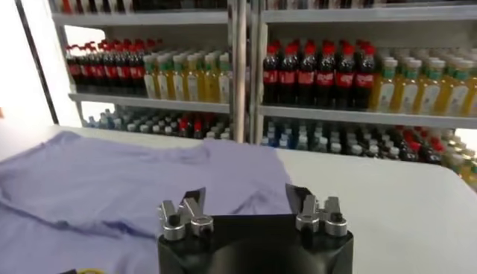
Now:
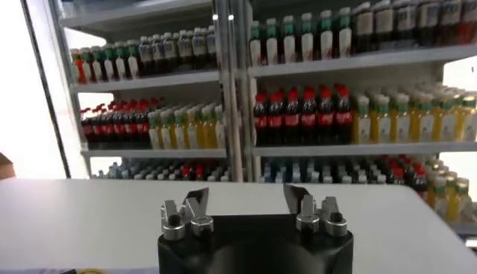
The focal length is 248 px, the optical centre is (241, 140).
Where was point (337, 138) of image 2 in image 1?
[354, 103]
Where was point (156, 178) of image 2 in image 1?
[151, 130]
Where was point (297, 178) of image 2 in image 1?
[304, 142]
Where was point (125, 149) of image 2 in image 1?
[118, 95]
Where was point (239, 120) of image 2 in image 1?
[247, 74]
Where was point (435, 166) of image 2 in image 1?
[451, 142]
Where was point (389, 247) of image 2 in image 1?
[437, 245]
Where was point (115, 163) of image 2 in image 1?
[107, 110]
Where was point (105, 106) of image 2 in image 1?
[95, 45]
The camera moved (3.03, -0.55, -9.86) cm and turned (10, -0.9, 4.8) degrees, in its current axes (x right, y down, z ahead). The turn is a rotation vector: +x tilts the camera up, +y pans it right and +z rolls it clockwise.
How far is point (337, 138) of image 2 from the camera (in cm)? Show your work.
Same point in image 1: (354, 103)
Lens distortion: small
Without the rotation = (354, 103) rotated by (-10, 0.9, -4.8) degrees = (355, 137)
Disparity in x = 355 − 337 = 18 px
Pixels from centre = 355 − 241 = 114 px
Depth = (focal length × move right − pixels from centre × move ahead) ÷ disparity = (248 × 3.03 − 114 × (-9.86)) ÷ 18 = (751.44 − (-1124.04)) ÷ 18 = 1875.48 ÷ 18 = 104.2 cm
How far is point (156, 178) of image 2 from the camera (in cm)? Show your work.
Same point in image 1: (151, 130)
Lens distortion: small
Without the rotation = (151, 130) rotated by (-10, 0.9, -4.8) degrees = (156, 181)
Disparity in y = 181 − 178 = 3 px, too small to triangulate
Depth ≈ 134.3 cm
